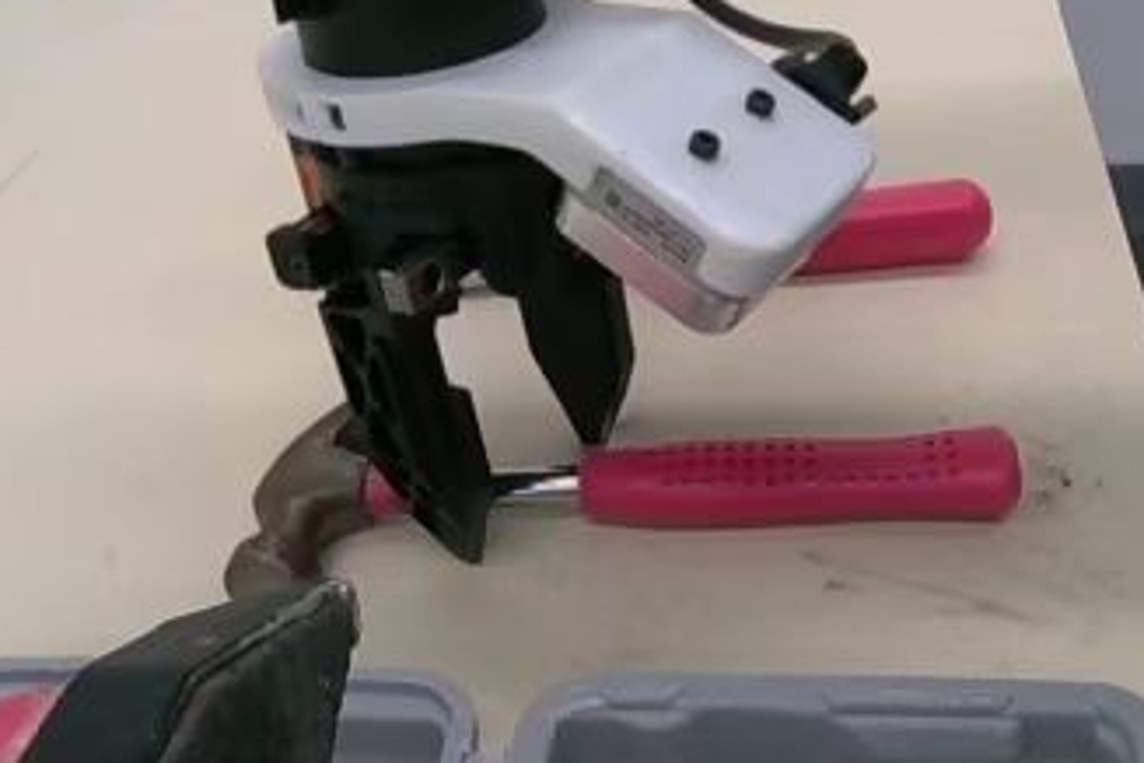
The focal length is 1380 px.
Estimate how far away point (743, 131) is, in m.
0.241
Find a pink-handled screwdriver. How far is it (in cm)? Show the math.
Pixel: (963, 470)
Edge pixels: (758, 442), (760, 526)
Size in pixels = sqrt((760 - 758)^2 + (526 - 442)^2) = 84 px
Real size ≈ 2.0 cm
Distance from the camera = focal length * real size / size in pixels = 1380 * 2.0 / 84 = 32.9 cm
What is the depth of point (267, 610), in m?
0.090
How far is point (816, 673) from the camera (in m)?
0.285
